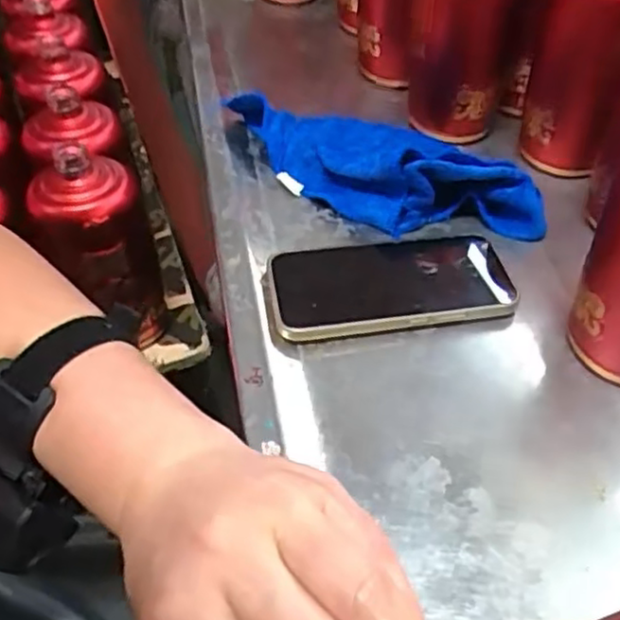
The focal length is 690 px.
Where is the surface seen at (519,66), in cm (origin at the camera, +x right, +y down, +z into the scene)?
(17.8, -20.7, 56.2)

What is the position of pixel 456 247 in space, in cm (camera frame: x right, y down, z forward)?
(10.2, -4.4, 46.8)

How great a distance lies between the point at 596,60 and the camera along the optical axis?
0.471 m

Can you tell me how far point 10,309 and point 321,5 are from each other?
0.556m

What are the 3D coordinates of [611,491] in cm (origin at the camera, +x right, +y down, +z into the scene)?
(15.5, 9.4, 34.2)

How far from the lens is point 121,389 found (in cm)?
30.3

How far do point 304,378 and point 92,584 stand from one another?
6.57 inches

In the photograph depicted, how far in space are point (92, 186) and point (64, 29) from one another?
26.6cm

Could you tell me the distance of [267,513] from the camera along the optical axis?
217mm

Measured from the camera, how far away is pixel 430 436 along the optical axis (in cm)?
37.6

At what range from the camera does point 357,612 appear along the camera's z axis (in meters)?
0.192

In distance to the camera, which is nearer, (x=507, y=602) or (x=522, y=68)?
(x=507, y=602)

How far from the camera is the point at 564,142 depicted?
0.522 m

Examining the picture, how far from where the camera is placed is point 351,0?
66.9 cm

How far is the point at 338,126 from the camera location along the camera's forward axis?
55.3 centimetres

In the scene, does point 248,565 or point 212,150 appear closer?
point 248,565

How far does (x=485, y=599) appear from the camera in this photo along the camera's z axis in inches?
12.43

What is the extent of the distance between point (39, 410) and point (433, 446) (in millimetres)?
194

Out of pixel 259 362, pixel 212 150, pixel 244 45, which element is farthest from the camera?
pixel 244 45

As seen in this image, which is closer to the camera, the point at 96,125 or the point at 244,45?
the point at 96,125

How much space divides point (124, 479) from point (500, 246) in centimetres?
31.6

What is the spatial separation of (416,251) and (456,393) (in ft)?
0.380

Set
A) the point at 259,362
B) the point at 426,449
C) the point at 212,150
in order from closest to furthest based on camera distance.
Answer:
1. the point at 426,449
2. the point at 259,362
3. the point at 212,150
